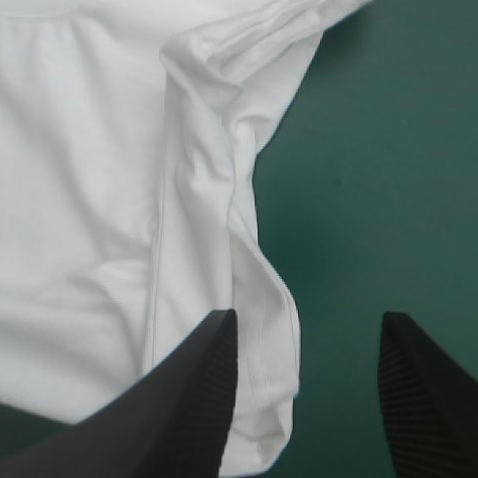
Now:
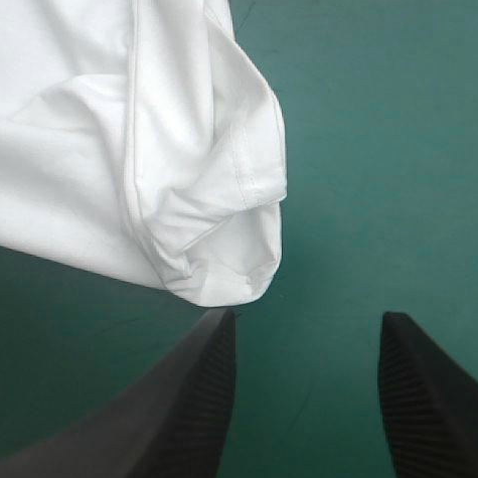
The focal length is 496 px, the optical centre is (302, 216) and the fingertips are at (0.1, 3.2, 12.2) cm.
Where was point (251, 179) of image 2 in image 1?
[264, 385]
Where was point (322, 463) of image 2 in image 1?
out of view
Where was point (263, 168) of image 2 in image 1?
[276, 375]
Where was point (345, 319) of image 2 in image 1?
out of view
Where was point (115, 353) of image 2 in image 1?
out of view
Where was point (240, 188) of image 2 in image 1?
[253, 393]
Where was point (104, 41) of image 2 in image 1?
[130, 228]
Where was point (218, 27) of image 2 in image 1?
[240, 235]
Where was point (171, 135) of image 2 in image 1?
[189, 321]
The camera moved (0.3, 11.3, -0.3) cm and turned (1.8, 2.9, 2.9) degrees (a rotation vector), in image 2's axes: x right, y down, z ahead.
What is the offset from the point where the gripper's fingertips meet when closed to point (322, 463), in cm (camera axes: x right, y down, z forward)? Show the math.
Same point in image 1: out of view, so can't triangulate
Depth by eye ≈ 28.2 cm
Right of the camera = (x − centre x) × depth / focal length = (322 − 302) × 28.2 / 496 = 1.1 cm
Down from the camera = (y − centre y) × depth / focal length = (463 − 216) × 28.2 / 496 = 14.0 cm
From the fingertips = (right, down, depth) − fingertips = (1.1, 14.0, 28.2) − (0.1, 3.2, 12.2) = (1.0, 10.8, 16.0) cm
Between the fingers? no
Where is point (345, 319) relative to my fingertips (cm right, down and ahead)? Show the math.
Same point in image 1: out of view, so can't triangulate
Depth by eye ≈ 28.3 cm
Right of the camera = (x − centre x) × depth / focal length = (345 − 302) × 28.3 / 496 = 2.5 cm
Down from the camera = (y − centre y) × depth / focal length = (319 − 216) × 28.3 / 496 = 5.9 cm
From the fingertips = (right, down, depth) − fingertips = (2.5, 5.9, 28.3) − (0.1, 3.2, 12.2) = (2.4, 2.7, 16.1) cm
Between the fingers? no
